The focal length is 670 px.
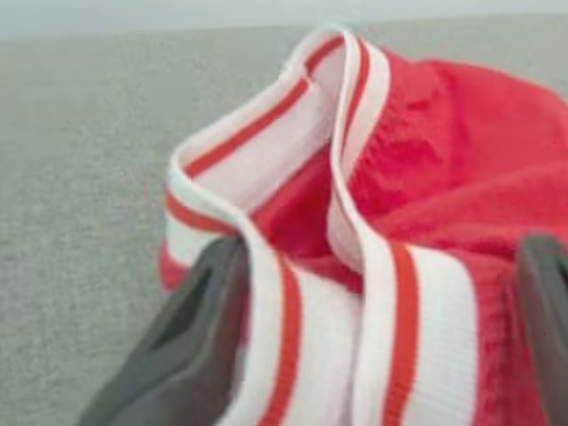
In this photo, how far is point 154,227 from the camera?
0.748 ft

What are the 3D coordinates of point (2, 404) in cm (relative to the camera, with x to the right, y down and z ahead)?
(-6.9, 4.7, 17.9)

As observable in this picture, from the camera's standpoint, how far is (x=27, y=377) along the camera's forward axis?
18.5cm

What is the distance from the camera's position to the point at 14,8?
53.3 cm

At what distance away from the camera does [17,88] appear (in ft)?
0.968

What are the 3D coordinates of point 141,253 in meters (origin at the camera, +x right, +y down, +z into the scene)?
(-0.044, 0.012, 0.219)

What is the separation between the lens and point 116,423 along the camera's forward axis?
0.074 m

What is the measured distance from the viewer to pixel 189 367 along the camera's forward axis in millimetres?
82

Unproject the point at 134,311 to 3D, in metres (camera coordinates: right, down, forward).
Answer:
(-0.042, 0.028, 0.202)

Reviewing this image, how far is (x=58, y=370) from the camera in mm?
186

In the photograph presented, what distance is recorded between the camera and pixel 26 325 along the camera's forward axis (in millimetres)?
197

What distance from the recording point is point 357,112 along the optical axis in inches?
6.12

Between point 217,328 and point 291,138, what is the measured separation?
7.1 cm
